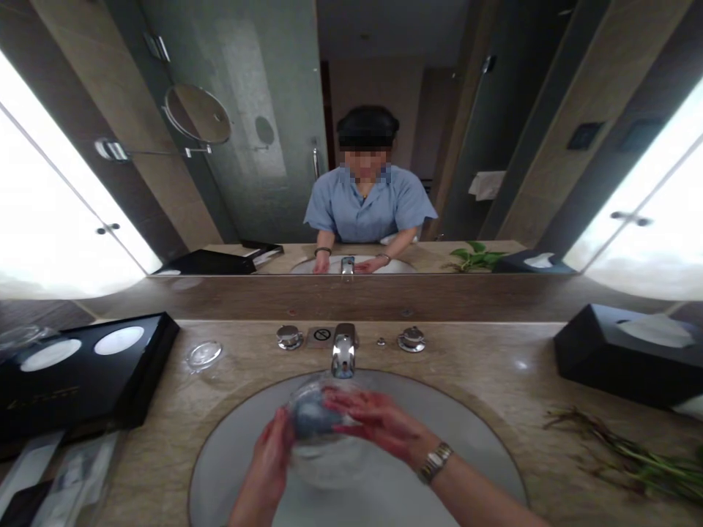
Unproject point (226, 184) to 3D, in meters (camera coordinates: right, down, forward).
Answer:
(-0.787, -0.662, 1.413)

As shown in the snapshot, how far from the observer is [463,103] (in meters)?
1.72

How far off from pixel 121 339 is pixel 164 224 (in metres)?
0.61

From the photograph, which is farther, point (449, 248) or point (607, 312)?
point (449, 248)

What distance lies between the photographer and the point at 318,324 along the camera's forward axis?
0.60 metres

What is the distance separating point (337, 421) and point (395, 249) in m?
0.68

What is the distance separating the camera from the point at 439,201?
221.9 cm

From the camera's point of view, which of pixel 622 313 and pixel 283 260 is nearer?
pixel 622 313

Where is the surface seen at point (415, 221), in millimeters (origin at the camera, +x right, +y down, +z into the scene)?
(248, -219, 915)

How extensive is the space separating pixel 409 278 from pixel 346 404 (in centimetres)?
32.0

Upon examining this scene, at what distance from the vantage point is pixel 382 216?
909 mm

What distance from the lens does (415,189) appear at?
86.6 centimetres

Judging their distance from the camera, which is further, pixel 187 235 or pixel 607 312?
pixel 187 235

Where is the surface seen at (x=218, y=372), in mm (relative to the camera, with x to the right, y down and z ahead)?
(-280, 306, 473)

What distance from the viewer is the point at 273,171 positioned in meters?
1.58

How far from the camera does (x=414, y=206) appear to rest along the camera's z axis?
2.912 feet

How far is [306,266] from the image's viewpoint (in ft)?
3.08

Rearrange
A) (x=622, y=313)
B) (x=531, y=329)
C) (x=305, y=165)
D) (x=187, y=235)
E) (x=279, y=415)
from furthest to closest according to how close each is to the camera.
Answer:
(x=305, y=165), (x=187, y=235), (x=531, y=329), (x=622, y=313), (x=279, y=415)

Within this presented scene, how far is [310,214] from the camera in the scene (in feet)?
3.28

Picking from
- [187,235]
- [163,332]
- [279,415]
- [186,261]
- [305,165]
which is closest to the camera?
[279,415]

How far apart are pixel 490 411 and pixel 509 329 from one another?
25.5cm

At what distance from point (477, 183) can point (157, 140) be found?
6.902ft

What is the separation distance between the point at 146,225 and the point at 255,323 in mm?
636
